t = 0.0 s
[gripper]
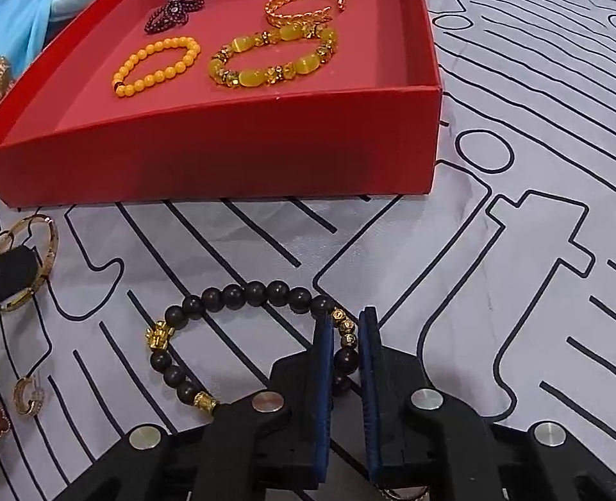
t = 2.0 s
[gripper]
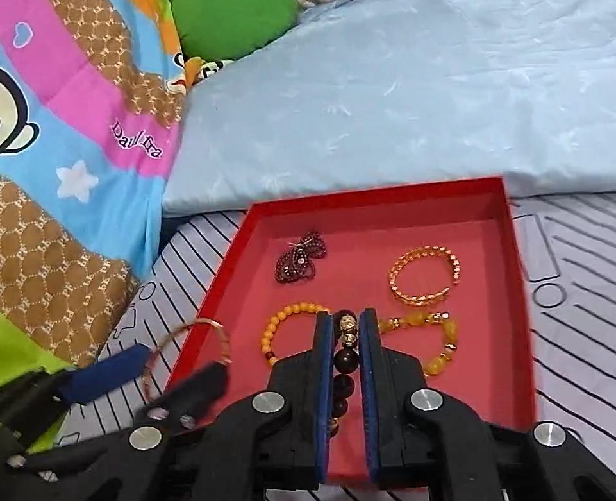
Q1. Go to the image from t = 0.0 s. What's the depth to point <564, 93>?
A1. 165 mm or so.

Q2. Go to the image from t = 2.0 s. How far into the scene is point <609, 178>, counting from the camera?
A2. It's 280 mm away.

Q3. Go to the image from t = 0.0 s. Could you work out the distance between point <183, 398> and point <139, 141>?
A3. roughly 93 mm

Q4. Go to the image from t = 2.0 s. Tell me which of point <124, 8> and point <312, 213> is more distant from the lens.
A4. Point <124, 8> is more distant.

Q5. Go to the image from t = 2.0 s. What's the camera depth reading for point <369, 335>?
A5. 107 mm or so.

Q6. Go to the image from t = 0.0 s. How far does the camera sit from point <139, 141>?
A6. 135 mm from the camera.

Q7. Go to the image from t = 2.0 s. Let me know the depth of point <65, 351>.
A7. Estimated at 396 mm.

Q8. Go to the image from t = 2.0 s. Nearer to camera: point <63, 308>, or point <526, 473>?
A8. Point <526, 473> is in front.

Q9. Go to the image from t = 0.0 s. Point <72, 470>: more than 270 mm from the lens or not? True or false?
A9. False

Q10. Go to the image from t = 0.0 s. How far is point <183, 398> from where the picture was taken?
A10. I'd estimate 126 mm.

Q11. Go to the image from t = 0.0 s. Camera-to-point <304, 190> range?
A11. Depth: 151 mm.

